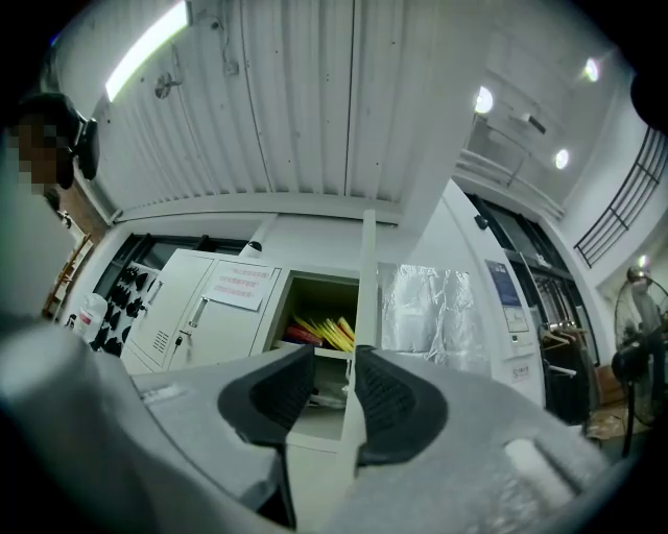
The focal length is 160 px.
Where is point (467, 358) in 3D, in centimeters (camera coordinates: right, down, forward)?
(42.5, 29.7, 37.7)

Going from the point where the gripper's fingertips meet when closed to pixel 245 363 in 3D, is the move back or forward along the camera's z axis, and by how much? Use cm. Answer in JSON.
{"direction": "back", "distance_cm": 3.8}

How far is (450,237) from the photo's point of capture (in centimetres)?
128.5

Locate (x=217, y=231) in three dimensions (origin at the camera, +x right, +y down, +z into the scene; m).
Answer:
(-1.352, -0.409, 1.542)

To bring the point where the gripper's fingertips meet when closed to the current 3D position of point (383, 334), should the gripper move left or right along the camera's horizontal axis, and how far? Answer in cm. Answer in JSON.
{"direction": "right", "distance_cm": 14.4}

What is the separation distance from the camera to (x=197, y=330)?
36.1 cm

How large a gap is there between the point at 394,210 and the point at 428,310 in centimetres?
104.7

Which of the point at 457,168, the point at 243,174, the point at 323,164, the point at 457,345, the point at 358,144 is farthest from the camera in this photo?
the point at 457,168

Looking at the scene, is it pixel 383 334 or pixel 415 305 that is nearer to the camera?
pixel 383 334

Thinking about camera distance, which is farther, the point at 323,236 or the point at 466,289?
the point at 323,236

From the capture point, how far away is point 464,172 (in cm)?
244.1

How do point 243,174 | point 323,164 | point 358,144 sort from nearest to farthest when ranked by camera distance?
point 358,144, point 323,164, point 243,174

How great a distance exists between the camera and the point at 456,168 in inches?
96.89

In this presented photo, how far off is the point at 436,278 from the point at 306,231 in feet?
3.39

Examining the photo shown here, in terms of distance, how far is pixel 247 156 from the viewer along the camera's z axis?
1.14 m

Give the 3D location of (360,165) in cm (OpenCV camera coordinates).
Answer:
(20.3, -81.7, 113.4)

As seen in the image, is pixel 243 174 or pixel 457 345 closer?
pixel 457 345

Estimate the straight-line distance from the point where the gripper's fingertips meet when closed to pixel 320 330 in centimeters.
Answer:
44.1

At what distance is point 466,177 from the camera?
239.0cm

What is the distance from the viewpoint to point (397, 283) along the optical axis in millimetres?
546

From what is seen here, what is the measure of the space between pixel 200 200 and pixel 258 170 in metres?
0.95

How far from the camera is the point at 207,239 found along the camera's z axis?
63.21 inches

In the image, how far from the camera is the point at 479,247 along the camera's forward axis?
1.22 meters

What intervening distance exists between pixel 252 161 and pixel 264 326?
4.881 ft

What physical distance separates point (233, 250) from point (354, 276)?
1.72 meters

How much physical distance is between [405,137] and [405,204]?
0.51 metres

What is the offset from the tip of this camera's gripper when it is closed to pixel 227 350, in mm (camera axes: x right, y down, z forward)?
(-279, 170, 231)
